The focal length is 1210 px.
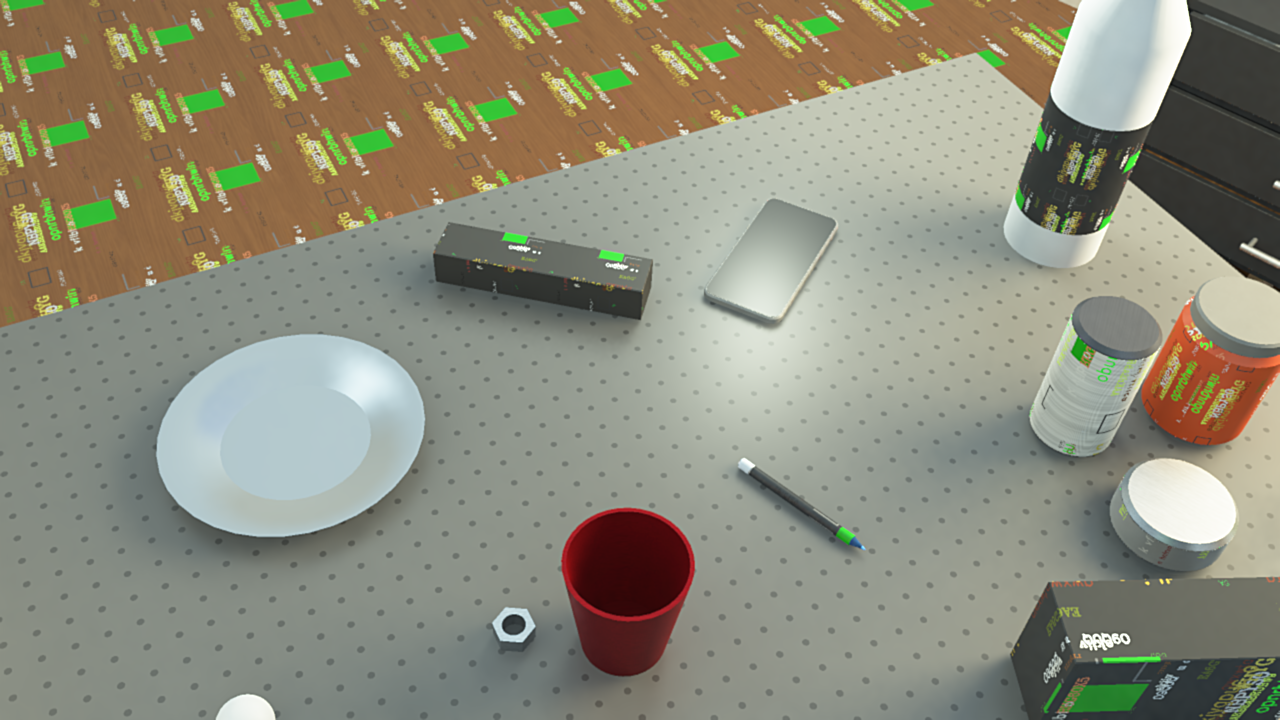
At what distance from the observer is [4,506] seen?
893mm

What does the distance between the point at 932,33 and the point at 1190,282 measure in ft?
6.45

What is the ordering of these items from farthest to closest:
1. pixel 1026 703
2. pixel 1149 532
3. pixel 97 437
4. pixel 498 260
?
pixel 498 260, pixel 97 437, pixel 1149 532, pixel 1026 703

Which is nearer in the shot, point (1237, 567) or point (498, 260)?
point (1237, 567)

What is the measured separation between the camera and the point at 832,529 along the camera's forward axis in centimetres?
90.3

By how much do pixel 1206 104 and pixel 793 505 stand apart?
4.405 feet

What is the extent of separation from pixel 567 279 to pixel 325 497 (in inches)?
10.87

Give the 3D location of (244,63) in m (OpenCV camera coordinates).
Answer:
(-0.887, -0.665, 2.726)

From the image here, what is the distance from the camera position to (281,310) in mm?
1041

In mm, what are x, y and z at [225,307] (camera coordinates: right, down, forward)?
(-355, -45, 1041)

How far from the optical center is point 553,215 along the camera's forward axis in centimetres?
114.1

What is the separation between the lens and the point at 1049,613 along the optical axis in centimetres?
77.6

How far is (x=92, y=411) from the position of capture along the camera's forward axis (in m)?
0.96

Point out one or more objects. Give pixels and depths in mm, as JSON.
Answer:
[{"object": "jar", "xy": [1216, 361], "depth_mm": 916}, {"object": "plate", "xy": [290, 435], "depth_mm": 944}]

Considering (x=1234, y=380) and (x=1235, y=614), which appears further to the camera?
(x=1234, y=380)

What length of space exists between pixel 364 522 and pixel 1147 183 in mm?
1608

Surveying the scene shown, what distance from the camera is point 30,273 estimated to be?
224.5 cm

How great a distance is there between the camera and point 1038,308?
1.08 metres
